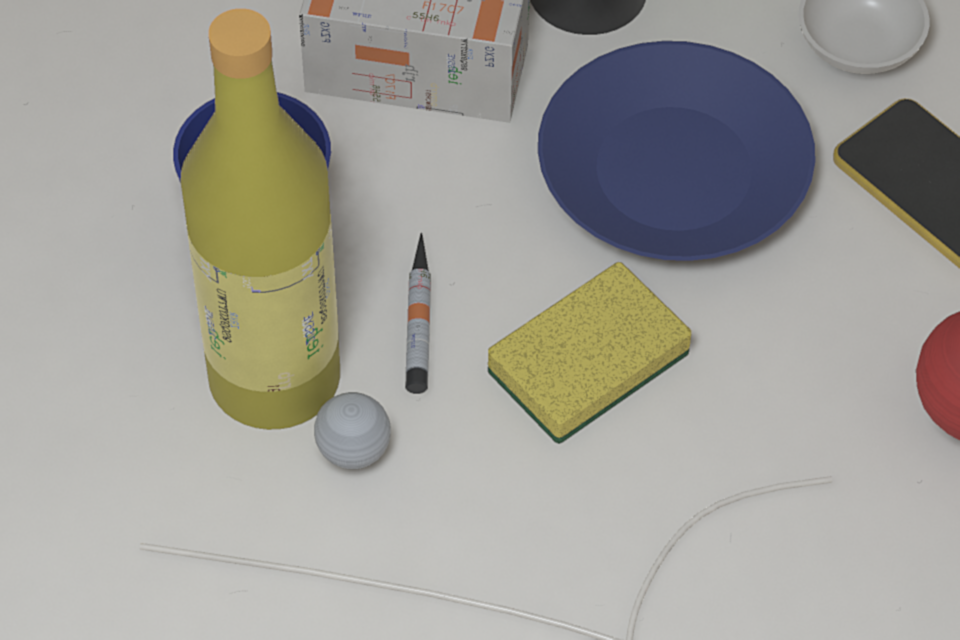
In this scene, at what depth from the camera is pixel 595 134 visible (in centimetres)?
164.9

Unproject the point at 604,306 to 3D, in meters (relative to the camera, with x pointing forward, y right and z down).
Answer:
(1.557, 0.071, -0.008)

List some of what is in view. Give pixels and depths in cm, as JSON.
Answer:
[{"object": "sponge", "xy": [588, 352], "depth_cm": 153.9}, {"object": "bottle", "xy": [260, 241], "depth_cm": 138.7}]

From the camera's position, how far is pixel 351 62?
1642 mm

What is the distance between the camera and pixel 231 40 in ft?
4.29

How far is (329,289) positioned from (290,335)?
0.107ft

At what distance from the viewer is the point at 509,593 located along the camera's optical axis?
1479 mm

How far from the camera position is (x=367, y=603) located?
1.48 m

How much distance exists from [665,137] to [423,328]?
20.6 centimetres

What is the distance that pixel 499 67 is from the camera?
1620 millimetres

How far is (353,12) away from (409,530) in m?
0.32

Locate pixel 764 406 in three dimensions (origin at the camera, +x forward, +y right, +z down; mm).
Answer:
(1548, 162, 49)

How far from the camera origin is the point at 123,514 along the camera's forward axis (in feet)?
4.94

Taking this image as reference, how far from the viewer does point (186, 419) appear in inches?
60.66

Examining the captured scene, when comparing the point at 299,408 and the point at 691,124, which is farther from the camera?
the point at 691,124

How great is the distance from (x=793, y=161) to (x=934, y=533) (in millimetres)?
253

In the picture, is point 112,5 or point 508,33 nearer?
point 508,33

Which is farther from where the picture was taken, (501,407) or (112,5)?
(112,5)
